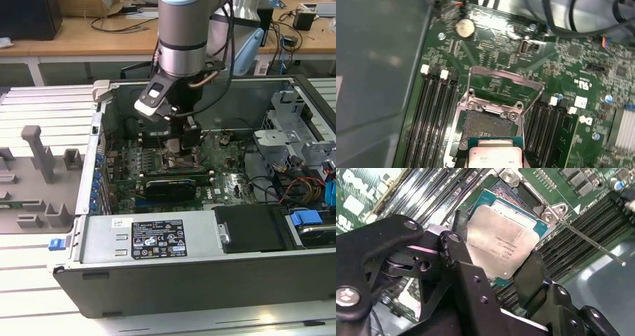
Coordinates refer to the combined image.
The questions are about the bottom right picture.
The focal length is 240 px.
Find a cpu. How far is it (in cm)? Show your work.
Position in the image: (504, 235)
Endpoints: (468, 220), (527, 256)
Size in the image = √((527 - 468)² + (256 - 220)²) = 69 px
True size ≈ 4.3 cm
Depth = focal length × true size / size in the image = 240 × 4.3 / 69 = 15.0 cm
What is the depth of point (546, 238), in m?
0.209
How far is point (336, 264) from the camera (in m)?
0.068
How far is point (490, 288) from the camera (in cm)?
8.7
